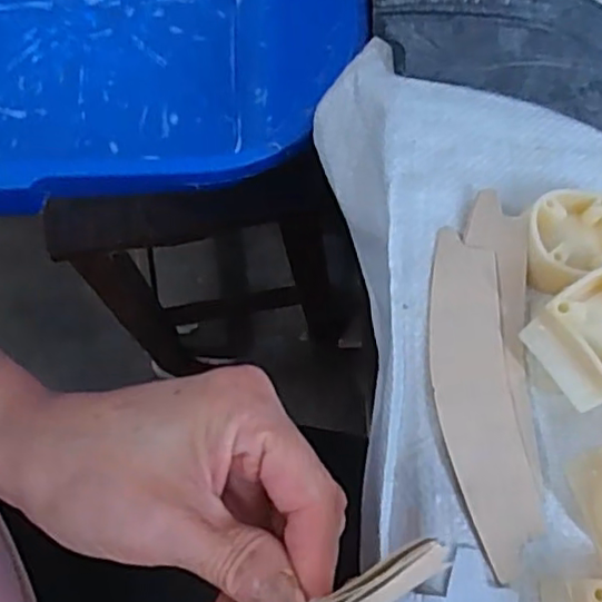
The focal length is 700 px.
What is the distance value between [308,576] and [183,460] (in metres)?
0.051

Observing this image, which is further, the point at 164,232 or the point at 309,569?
the point at 164,232

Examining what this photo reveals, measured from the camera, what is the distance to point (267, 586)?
0.205 meters

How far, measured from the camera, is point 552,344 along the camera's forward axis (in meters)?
0.295

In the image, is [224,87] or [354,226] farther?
[224,87]

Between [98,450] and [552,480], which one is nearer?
[98,450]

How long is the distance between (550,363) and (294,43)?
48.6 centimetres

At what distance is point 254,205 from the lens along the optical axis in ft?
2.066

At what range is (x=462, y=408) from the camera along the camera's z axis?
11.84 inches

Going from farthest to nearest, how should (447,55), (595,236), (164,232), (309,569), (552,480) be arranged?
(164,232) → (447,55) → (595,236) → (552,480) → (309,569)

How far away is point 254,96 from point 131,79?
0.121 metres

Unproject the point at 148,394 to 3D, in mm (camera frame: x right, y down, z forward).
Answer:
(-46, 29, 222)

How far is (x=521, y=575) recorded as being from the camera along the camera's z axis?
28.2 centimetres

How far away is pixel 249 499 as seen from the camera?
24.1cm

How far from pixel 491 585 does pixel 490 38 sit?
0.268 meters

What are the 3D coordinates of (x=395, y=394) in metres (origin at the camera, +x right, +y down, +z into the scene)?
(0.045, 0.043, 0.321)

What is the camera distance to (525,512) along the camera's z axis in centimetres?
28.8

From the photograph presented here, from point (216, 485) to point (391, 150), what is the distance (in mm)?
205

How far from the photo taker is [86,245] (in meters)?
0.656

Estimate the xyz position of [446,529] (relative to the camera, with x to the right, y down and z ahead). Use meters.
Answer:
(0.062, 0.096, 0.290)

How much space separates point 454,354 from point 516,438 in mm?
46

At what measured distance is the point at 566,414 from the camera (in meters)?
0.307

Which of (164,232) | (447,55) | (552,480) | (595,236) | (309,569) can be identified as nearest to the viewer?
(309,569)
